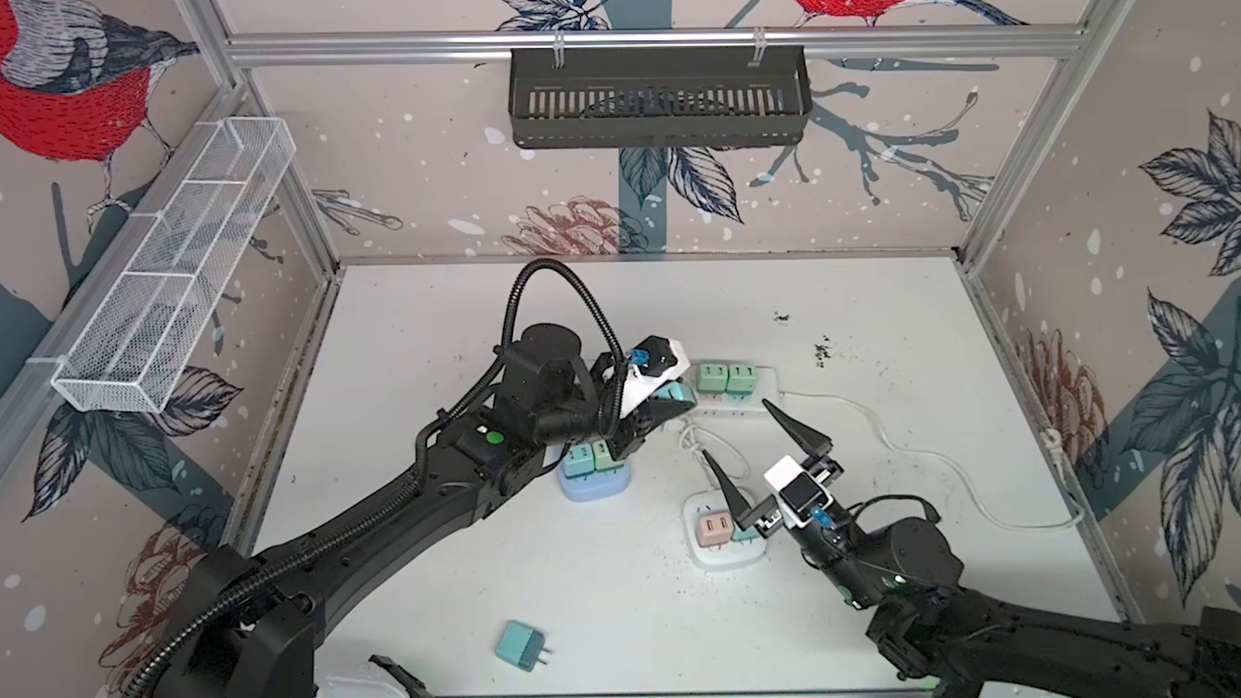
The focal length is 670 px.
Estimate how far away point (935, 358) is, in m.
1.082
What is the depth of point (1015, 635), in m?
0.555
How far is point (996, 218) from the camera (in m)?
1.188
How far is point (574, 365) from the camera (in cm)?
62.3
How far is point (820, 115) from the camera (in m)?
1.068
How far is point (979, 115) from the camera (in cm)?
105.4
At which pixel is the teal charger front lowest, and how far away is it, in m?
(524, 647), 0.794 m
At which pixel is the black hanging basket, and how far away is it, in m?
(621, 96), 1.071 m
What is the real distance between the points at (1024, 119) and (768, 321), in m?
0.504
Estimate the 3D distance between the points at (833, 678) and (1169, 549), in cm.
44.4
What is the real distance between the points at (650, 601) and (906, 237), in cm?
80.3
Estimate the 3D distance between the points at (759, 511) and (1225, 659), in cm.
34.4
